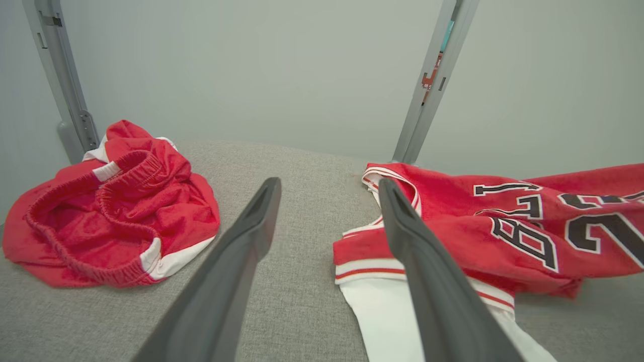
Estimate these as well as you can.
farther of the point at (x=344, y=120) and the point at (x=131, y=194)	The point at (x=344, y=120)
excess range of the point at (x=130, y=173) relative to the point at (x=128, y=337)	6 centimeters
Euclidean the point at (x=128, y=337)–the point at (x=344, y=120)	65 centimeters
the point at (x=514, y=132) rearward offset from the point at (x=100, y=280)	52 centimeters
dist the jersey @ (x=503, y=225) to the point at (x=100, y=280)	34 centimeters
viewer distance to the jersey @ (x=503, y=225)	22 centimeters
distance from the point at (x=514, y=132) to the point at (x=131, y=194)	89 centimeters
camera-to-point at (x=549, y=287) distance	21 centimeters
